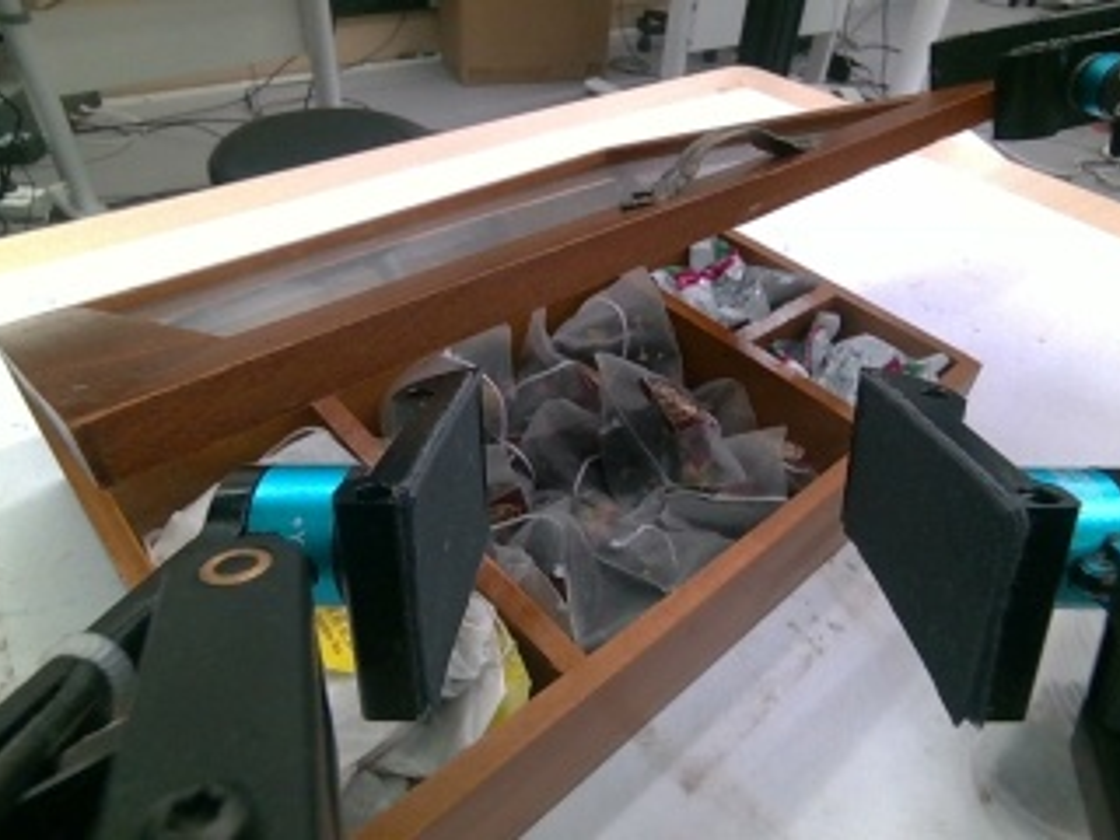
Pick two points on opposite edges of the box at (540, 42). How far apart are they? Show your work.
Actual size ≈ 56.7 cm
Edges: (442, 42), (607, 42)
Apparent size = 607 - 442 = 165 px
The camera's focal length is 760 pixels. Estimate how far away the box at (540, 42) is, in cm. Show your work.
Depth = focal length · actual size / apparent size = 760 · 56.7 / 165 = 261.2 cm
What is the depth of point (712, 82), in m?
0.66
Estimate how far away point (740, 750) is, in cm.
21.1
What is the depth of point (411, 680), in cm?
7.9
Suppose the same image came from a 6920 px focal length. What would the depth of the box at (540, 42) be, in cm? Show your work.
Depth = focal length · actual size / apparent size = 6920 · 56.7 / 165 = 2378.0 cm
